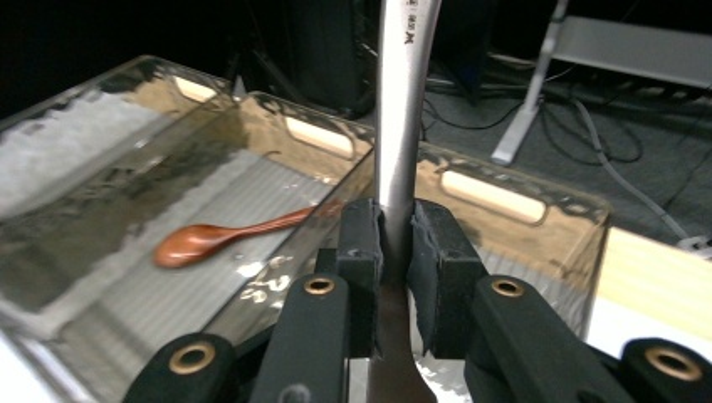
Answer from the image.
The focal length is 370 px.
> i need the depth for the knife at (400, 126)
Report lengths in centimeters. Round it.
around 9 centimeters
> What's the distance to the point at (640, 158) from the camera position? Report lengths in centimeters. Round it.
around 132 centimeters
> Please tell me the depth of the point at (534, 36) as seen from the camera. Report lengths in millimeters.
around 1711 millimeters
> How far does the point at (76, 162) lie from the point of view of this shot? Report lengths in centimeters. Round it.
around 41 centimeters
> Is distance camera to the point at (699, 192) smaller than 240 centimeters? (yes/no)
yes
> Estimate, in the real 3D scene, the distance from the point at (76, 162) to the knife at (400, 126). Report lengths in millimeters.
around 465 millimeters
